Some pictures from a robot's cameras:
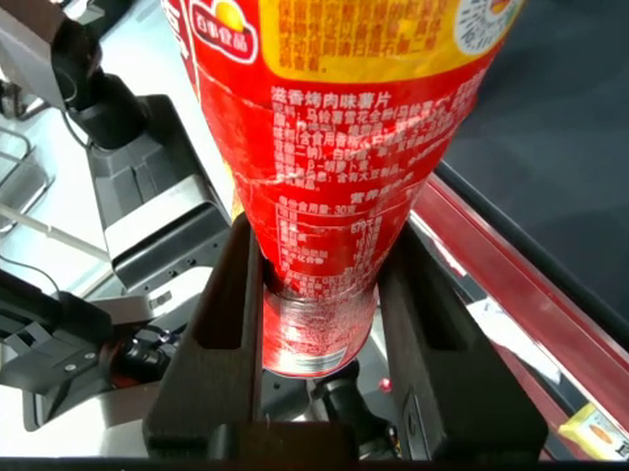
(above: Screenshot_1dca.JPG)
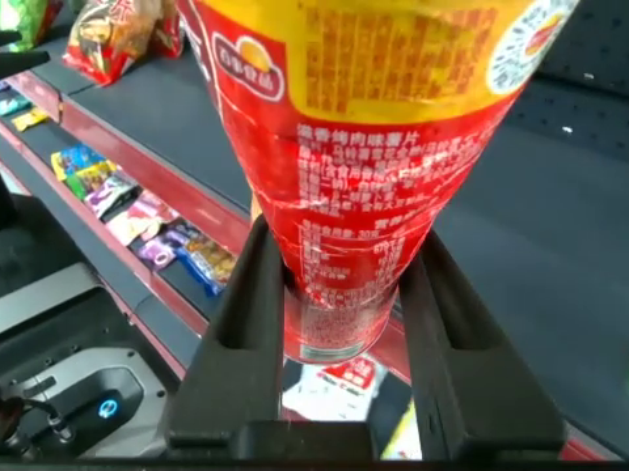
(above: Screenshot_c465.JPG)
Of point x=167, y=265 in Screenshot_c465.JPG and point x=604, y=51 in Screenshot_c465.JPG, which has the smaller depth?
Point x=604, y=51 in Screenshot_c465.JPG
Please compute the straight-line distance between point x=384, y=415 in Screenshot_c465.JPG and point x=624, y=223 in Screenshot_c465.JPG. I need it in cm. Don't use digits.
Forty-five centimetres
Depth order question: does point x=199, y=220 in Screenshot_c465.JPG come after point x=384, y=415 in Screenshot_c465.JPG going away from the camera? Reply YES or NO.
NO
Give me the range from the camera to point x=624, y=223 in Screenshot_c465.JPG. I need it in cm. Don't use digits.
Thirty-seven centimetres
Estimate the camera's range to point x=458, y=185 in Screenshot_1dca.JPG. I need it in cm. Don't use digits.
Twenty-eight centimetres
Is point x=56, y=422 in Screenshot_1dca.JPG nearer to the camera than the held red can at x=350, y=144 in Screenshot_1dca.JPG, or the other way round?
The held red can at x=350, y=144 in Screenshot_1dca.JPG
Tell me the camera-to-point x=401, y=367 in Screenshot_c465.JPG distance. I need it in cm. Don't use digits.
Thirty-two centimetres
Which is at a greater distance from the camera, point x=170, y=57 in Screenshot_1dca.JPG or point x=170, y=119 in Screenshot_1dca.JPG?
Point x=170, y=57 in Screenshot_1dca.JPG
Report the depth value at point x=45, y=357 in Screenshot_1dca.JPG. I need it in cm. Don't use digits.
Thirty-four centimetres
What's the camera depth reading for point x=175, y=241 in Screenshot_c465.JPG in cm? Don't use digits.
Ninety-six centimetres
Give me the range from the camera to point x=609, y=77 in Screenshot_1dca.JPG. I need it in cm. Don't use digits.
Twenty-six centimetres
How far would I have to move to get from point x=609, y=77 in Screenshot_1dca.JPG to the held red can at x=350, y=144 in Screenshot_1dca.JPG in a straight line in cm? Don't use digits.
Twenty-seven centimetres
